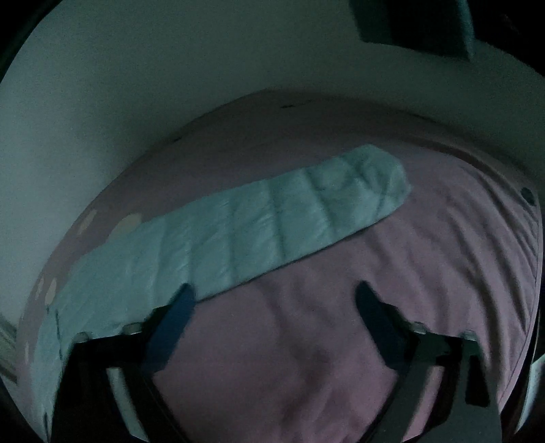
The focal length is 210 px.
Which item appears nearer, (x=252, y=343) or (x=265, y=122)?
(x=252, y=343)

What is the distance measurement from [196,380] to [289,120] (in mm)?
496

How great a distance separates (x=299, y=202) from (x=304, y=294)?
0.100 metres

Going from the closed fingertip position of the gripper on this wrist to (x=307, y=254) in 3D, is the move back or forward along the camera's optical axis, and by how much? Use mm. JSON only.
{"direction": "forward", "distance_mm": 49}

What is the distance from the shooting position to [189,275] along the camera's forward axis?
0.714 feet

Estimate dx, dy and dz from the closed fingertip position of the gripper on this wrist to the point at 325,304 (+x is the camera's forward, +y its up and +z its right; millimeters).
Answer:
(23, -22, 37)

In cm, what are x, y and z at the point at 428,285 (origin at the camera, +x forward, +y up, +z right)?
(13.2, -4.6, 12.3)

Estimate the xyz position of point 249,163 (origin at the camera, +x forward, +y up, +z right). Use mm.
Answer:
(351, 112, -46)

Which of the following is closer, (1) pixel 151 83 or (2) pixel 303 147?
(2) pixel 303 147

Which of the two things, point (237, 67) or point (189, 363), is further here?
point (237, 67)

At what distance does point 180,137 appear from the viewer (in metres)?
0.599

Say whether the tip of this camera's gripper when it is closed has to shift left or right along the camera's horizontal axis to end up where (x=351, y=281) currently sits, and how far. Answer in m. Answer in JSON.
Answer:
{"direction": "right", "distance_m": 0.059}

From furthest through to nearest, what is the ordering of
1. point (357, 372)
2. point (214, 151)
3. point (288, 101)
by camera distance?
point (288, 101) → point (214, 151) → point (357, 372)

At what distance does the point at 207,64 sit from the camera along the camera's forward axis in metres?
0.583

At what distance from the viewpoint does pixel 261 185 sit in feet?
0.882

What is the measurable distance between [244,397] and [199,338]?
0.072 metres

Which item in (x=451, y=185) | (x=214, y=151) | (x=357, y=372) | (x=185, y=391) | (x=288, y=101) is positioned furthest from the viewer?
(x=288, y=101)

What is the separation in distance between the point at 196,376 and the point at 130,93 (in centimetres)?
79.5

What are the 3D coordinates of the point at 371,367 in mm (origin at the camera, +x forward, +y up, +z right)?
(111, -97, 66)

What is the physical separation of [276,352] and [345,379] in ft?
0.186

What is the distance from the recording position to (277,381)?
0.125 m

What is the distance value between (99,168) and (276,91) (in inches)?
27.88

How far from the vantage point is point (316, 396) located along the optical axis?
0.108 meters

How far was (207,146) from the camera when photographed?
46.7 cm

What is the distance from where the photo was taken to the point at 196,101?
649 mm

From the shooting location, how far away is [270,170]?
1.041ft

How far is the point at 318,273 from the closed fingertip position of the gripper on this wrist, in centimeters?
5.3
